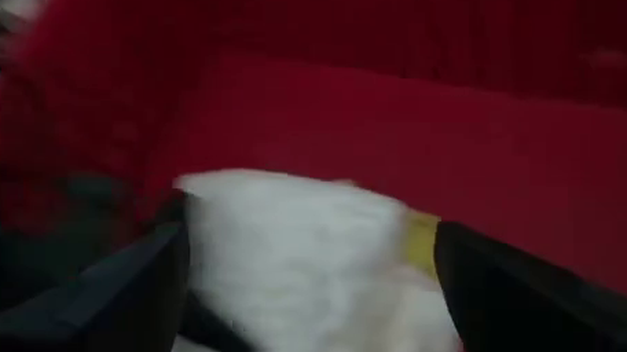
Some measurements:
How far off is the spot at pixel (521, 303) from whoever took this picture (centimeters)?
8.0 cm
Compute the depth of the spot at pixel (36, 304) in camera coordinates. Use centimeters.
6.2 cm
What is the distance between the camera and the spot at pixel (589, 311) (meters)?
0.069 m
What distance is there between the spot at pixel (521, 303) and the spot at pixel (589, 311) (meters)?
0.012 m
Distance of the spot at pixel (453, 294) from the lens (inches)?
4.0 in
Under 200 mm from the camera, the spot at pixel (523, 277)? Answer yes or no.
yes
